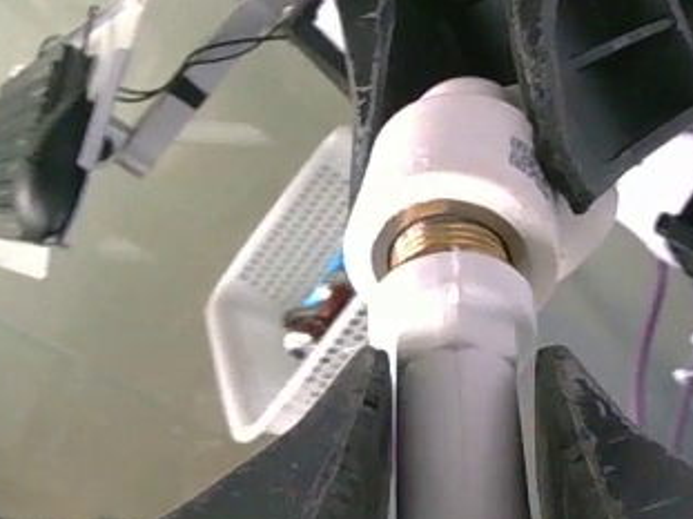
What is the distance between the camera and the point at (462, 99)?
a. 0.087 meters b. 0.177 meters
b. 0.177 meters
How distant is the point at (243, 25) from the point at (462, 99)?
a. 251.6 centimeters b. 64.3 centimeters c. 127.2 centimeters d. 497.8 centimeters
b. 64.3 centimeters
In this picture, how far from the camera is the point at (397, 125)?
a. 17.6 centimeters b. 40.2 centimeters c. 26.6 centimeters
a. 17.6 centimeters
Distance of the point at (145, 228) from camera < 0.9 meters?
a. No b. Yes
a. No
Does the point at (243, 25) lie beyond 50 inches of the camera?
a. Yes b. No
b. No
